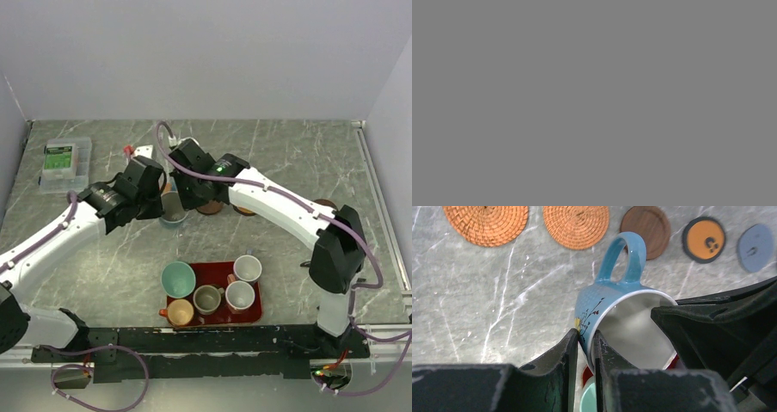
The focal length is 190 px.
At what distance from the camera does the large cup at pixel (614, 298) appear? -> 5.0 in
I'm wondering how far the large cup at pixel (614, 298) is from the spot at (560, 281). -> 7.2 in
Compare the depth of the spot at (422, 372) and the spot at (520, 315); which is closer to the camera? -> The spot at (422, 372)
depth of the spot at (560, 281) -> 11.6 in
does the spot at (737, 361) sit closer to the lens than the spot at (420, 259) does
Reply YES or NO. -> YES
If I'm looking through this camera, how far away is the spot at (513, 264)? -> 10.9 in
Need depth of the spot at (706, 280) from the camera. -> 13.8 in
